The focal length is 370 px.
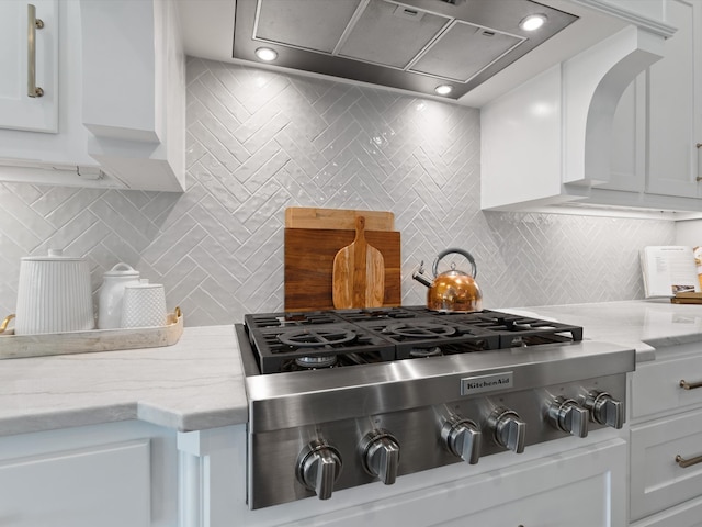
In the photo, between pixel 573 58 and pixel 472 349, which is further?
pixel 573 58

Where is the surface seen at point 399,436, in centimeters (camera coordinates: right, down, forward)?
(9, 31, 66)

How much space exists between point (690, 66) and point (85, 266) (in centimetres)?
248

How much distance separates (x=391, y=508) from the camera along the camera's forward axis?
67 cm

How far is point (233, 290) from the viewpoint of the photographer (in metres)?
1.29

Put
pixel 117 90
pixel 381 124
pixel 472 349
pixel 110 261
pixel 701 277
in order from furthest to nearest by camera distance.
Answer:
1. pixel 701 277
2. pixel 381 124
3. pixel 110 261
4. pixel 472 349
5. pixel 117 90

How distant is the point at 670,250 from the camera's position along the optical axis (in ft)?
6.56

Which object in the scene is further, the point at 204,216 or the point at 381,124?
the point at 381,124

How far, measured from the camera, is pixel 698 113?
165cm

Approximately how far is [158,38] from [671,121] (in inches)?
77.9

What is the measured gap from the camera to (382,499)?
2.20 feet

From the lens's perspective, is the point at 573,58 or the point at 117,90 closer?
the point at 117,90

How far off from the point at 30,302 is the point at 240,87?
91cm

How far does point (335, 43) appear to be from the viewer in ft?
3.81

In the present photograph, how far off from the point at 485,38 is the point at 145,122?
40.1 inches

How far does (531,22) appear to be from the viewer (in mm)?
1089

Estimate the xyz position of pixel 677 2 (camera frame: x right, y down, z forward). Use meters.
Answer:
(1.43, -1.14, 1.61)

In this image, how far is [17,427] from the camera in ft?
1.78

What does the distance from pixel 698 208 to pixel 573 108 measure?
991 mm

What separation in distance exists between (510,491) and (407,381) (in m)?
0.37

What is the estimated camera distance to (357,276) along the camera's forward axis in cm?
139

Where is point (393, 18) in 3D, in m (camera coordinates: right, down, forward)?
(0.12, -0.69, 1.04)

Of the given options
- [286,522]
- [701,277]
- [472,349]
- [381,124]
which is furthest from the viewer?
[701,277]
